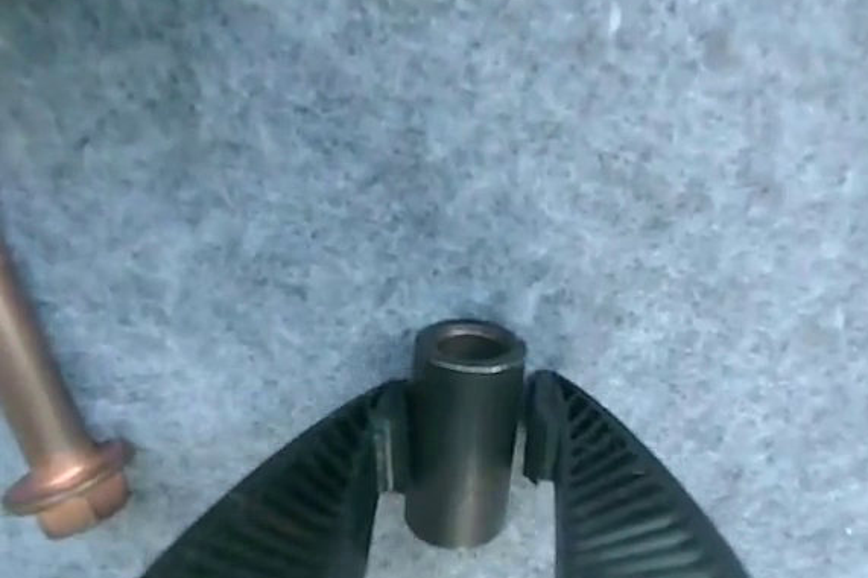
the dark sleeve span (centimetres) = 4
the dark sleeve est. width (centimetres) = 2
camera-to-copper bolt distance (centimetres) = 11
